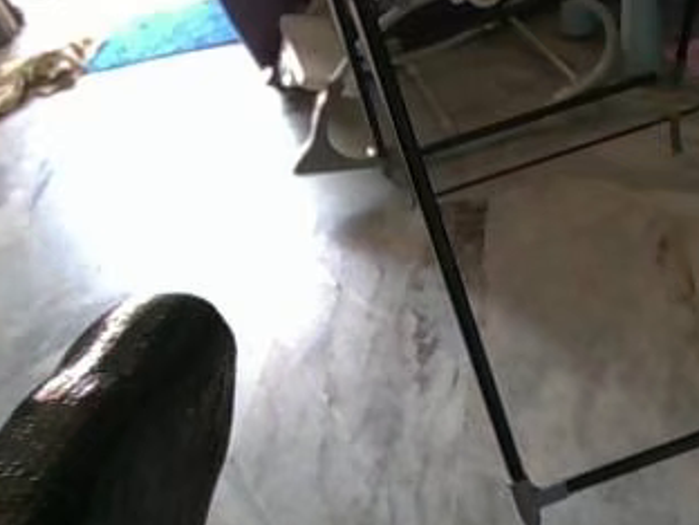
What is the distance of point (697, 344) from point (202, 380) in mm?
1094

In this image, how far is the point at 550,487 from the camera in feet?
3.066

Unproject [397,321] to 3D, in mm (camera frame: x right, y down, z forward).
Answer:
(70, 83, 1276)

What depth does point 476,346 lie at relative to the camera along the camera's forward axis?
89.4 centimetres

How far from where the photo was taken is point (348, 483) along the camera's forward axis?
3.538 feet

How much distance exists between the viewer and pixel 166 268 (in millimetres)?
1545

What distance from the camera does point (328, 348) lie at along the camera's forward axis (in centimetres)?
127.5

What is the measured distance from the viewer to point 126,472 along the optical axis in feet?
0.246

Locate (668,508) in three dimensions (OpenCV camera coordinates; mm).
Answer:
(337, 259, 921)

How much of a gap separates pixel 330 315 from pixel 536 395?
356 millimetres

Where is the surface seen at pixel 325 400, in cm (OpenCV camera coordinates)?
(-2.8, 18.0, 119.8)

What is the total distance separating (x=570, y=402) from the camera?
1.074m

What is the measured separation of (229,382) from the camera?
0.337 feet

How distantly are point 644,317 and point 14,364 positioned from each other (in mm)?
943

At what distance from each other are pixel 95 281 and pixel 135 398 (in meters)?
1.545

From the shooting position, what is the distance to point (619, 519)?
36.58 inches
